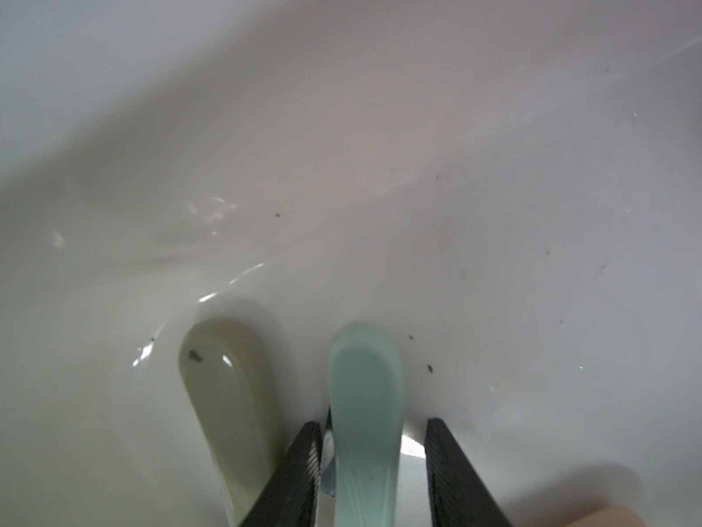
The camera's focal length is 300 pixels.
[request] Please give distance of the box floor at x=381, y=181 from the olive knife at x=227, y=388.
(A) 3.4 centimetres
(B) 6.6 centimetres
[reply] (B)
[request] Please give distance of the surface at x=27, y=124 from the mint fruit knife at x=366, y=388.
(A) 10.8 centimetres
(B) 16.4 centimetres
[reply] (A)
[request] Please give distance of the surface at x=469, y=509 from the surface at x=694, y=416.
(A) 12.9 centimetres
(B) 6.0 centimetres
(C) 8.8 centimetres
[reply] (C)
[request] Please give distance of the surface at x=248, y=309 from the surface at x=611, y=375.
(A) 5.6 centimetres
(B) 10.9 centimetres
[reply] (B)
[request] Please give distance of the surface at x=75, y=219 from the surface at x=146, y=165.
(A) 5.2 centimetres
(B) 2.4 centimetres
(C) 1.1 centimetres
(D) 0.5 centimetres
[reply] (B)
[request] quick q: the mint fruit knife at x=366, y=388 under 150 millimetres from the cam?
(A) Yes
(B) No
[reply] (A)
